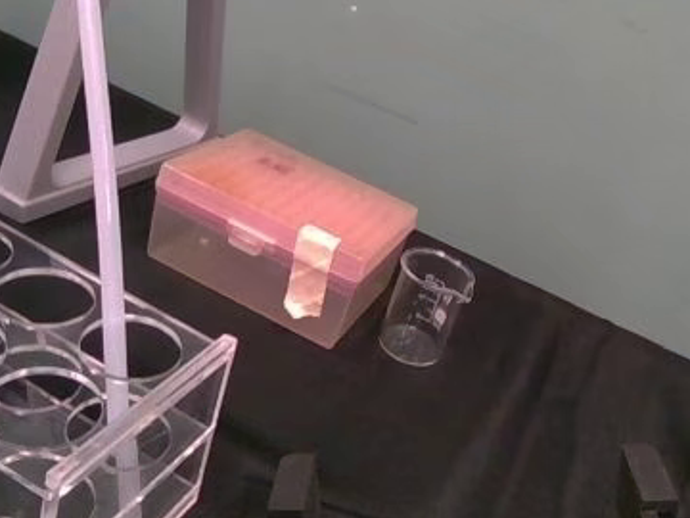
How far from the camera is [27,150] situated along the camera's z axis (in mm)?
391

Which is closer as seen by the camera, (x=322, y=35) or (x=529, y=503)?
(x=529, y=503)

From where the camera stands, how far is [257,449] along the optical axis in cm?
31.4

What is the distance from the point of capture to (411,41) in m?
0.754

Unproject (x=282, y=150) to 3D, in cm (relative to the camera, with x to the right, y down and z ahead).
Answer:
(-3.5, -6.2, 43.3)

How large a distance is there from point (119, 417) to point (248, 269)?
17.4 cm

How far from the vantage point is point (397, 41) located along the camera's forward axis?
76.0cm

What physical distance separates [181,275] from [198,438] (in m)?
0.146

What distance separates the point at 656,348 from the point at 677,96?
0.309 metres

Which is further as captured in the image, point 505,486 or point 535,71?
point 535,71

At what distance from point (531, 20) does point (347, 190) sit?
0.382 meters

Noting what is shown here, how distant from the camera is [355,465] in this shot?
0.320m

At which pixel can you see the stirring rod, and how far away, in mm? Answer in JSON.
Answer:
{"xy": [102, 215], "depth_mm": 242}

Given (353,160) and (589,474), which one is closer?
(589,474)

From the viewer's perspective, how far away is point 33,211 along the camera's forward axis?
0.400 meters

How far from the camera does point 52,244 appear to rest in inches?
15.51

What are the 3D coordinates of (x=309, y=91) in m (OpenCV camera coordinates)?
(-0.038, -0.184, 0.823)

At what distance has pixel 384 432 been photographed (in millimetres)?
341
